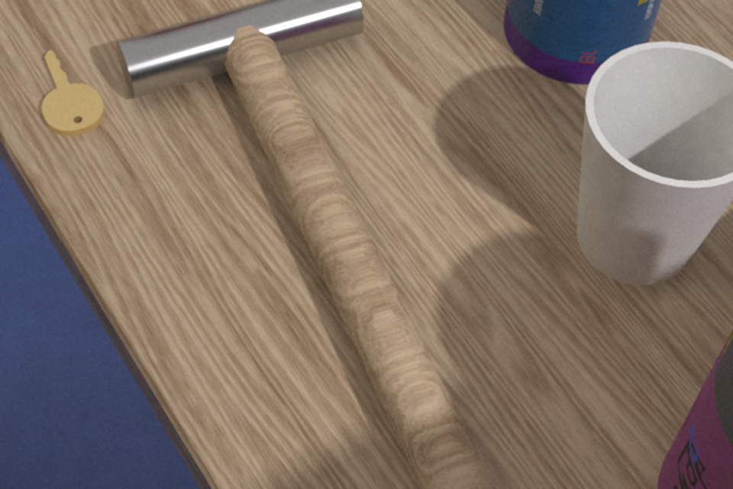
What's the distance between the key at x=70, y=103 and the cup at x=663, y=137?
=> Approximately 26.0 cm.
How far back from the lens is the key at x=70, y=103?
=> Approximately 60.0 cm.
what is distance between the spot at pixel x=697, y=244 and the spot at pixel x=565, y=325
=> Approximately 6.2 cm.
depth of the spot at pixel x=697, y=244
=> Approximately 54.1 cm.
